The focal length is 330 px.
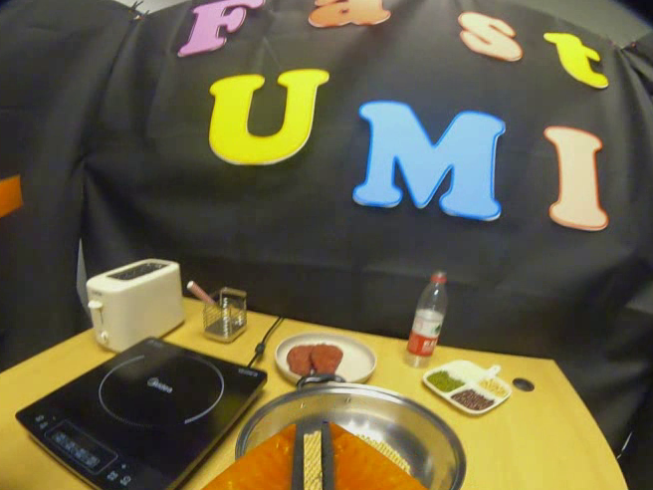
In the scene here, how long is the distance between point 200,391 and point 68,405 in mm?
216

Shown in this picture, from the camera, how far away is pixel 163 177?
2.761ft

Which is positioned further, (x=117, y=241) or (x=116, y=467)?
(x=117, y=241)

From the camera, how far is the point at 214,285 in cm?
86.6

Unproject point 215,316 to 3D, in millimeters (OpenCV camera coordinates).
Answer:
(-253, 179, 679)

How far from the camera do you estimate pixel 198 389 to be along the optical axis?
0.403 metres

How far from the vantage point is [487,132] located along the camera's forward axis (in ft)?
2.177

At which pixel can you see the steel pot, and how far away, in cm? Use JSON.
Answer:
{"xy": [403, 428], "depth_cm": 37.3}

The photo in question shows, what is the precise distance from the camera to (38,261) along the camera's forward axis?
2.706 feet

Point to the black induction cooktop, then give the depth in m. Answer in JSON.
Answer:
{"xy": [144, 406], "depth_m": 0.336}

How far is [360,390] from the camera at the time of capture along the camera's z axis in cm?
41.4

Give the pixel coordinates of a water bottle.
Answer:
(428,319)

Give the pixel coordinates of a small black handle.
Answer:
[319,379]

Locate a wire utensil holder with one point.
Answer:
(224,314)

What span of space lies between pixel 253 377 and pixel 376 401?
7.91 inches

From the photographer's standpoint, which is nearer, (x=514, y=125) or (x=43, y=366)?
(x=43, y=366)

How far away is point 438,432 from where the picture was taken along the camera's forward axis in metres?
0.336

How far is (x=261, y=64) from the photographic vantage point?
29.98 inches

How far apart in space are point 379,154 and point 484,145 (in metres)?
0.258

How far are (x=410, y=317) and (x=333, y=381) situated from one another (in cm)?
32.7

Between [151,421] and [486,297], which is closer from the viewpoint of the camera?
[151,421]

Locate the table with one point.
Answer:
[543,488]

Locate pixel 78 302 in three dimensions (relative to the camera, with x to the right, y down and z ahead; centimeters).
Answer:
(-89.2, 19.2, 87.9)
